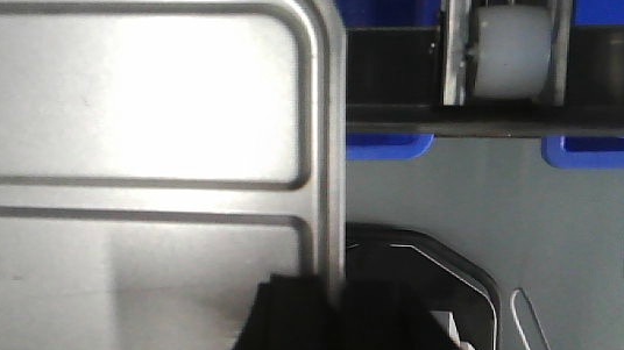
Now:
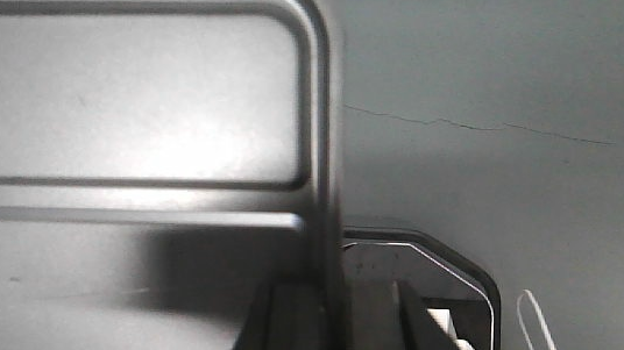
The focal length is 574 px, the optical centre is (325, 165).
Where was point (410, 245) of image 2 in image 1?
[412, 247]
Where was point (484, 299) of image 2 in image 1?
[487, 301]
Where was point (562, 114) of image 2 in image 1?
hidden
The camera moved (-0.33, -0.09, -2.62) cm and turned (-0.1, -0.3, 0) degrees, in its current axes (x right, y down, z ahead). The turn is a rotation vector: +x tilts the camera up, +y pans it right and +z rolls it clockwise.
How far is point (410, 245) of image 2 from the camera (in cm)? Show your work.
Same point in image 1: (412, 247)
Lens distortion: small
With the camera's turn undone = (412, 247) rotated by (0.1, 0.3, 0) degrees = (415, 246)
Disparity in x = 415 - 410 = 5 px, too small to triangulate
Depth ≈ 113.1 cm
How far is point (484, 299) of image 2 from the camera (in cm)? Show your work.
Same point in image 1: (487, 301)
Lens distortion: small
With the camera's turn undone = (487, 301) rotated by (0.1, 0.3, 0) degrees = (490, 300)
Disparity in x = 490 - 484 = 6 px, too small to triangulate
Depth ≈ 116.7 cm
